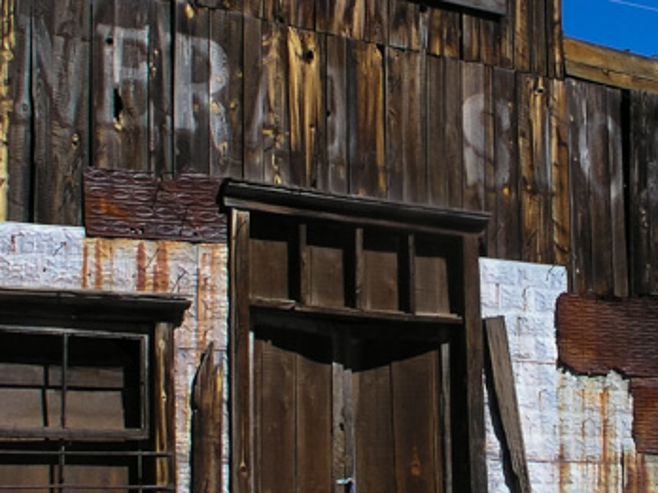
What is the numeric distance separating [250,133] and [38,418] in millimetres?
2159

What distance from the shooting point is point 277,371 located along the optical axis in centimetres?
910

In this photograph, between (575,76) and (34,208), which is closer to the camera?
(34,208)

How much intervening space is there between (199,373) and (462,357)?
1.86 m

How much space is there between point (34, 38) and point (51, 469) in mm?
2418

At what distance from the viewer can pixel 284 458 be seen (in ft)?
29.6

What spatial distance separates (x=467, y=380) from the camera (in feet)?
31.1

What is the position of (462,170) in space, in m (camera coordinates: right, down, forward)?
(0.88, -0.50, 9.86)

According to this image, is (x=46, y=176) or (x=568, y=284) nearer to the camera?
(x=46, y=176)

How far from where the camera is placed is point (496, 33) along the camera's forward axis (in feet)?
33.6

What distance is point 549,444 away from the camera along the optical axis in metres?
9.72

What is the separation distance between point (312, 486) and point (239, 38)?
2763 mm

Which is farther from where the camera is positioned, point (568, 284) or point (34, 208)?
point (568, 284)

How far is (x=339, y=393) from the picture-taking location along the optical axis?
9.31 m

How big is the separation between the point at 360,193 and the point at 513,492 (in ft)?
7.03

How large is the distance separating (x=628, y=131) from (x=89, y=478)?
4.66 m

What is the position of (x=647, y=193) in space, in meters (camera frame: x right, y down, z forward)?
(2.28, -0.38, 10.64)

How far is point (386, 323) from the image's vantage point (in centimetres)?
947

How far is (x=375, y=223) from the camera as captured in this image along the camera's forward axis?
9.47 metres

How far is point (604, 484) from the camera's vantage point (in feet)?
32.5

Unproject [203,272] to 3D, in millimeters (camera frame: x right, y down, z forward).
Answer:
(-721, 154, 8735)
